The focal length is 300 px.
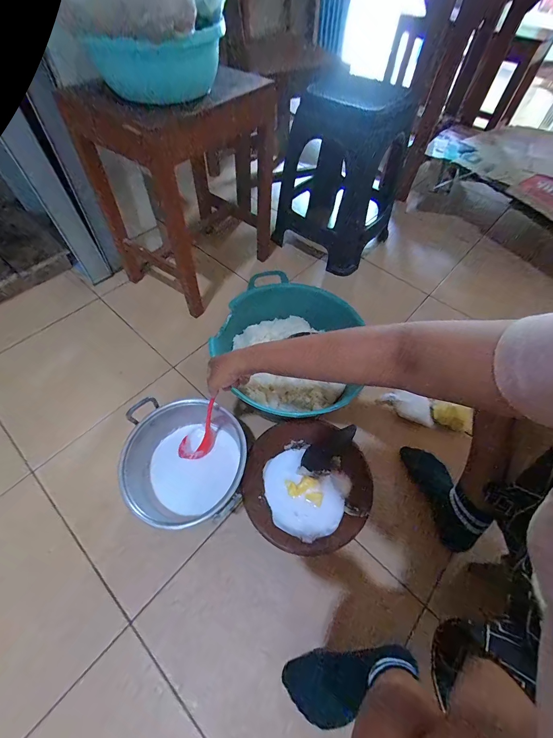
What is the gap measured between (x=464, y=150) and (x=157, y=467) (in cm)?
155.4

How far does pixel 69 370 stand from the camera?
0.91 meters

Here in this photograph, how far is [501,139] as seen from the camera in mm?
1159

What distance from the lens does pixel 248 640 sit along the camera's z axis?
546mm

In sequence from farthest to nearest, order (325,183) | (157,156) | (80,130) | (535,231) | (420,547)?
(325,183) > (535,231) > (157,156) > (80,130) > (420,547)

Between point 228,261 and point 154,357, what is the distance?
0.44m

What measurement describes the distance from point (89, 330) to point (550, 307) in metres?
1.58

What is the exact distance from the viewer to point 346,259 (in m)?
1.09

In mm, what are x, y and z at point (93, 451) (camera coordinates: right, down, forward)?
(-543, 245, 889)

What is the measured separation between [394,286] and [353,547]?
0.84 metres

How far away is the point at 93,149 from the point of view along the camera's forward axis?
2.372ft

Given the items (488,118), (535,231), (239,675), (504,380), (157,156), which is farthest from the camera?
(488,118)

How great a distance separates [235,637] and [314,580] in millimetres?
174

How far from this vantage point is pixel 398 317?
1.15m

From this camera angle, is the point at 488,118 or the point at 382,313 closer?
the point at 382,313

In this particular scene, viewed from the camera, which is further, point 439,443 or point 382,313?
point 382,313

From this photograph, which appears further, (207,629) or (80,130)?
(80,130)

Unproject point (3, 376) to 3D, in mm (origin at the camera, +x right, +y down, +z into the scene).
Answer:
(-756, 21, 829)

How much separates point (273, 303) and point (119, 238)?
0.53m

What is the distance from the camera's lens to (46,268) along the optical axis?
3.263 feet

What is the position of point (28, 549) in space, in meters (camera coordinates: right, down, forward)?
(-0.547, 0.398, 0.659)

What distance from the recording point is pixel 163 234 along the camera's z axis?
102.5 cm

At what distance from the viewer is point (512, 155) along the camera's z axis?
1114mm
